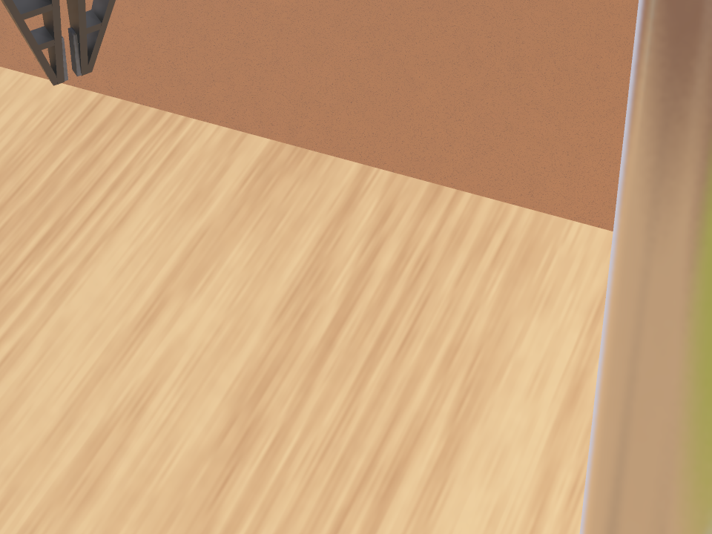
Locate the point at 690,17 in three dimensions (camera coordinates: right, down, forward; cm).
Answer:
(3.8, -2.8, 17.7)

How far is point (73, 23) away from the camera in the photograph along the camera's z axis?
0.550m

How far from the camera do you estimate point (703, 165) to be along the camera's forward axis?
7.29 inches

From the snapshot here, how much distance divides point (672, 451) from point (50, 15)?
0.372 m

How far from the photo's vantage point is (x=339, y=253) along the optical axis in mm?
887

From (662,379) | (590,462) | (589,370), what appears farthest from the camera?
(589,370)

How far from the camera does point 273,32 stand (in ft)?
8.622

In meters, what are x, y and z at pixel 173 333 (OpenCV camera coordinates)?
(-0.097, 0.035, 0.836)

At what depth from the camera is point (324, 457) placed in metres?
0.775

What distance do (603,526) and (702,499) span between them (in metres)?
0.024

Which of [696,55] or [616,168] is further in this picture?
[616,168]

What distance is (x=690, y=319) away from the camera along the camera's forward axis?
199 mm

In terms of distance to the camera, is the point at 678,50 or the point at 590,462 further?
the point at 590,462

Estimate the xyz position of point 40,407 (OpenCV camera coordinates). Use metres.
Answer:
(-0.160, 0.071, 0.795)

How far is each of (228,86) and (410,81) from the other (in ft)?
0.963

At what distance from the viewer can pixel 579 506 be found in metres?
0.757

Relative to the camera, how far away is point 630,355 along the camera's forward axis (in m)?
0.212

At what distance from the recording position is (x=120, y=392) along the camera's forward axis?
804mm

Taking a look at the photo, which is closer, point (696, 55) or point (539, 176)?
point (696, 55)

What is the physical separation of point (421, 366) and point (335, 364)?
0.045m

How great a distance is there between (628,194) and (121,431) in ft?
1.997

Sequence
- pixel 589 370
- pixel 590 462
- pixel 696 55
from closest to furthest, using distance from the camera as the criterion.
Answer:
1. pixel 696 55
2. pixel 590 462
3. pixel 589 370

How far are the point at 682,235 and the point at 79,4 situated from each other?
38.0 centimetres
